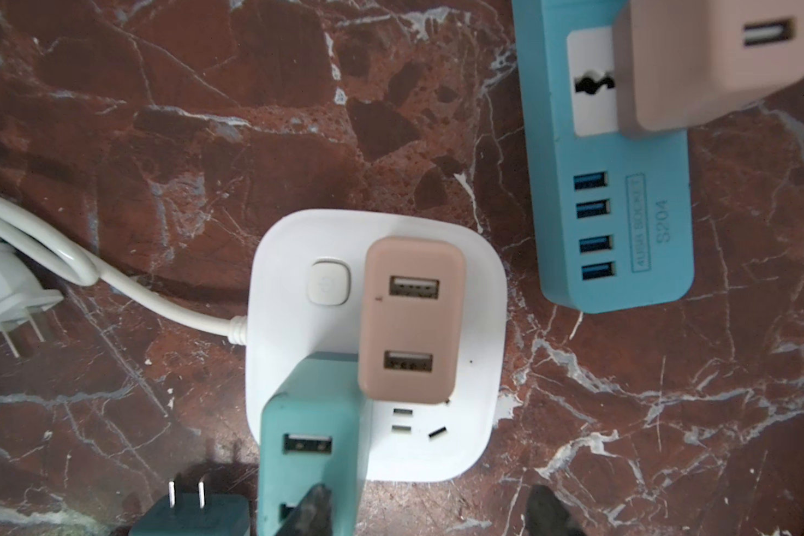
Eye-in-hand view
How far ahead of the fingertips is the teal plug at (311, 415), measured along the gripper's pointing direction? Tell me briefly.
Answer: Close to 14 millimeters.
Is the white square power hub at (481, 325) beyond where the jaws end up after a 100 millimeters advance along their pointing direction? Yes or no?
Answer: no
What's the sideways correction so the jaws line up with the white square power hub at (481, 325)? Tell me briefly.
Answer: 24 millimeters right, more or less.
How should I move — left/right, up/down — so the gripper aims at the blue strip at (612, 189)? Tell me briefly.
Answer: The offset is 71 millimeters right and 58 millimeters up.
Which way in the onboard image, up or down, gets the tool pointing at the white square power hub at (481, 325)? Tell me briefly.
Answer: Up, in the camera frame.
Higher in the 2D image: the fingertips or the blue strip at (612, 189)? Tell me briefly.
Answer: The blue strip at (612, 189) is higher in the 2D image.
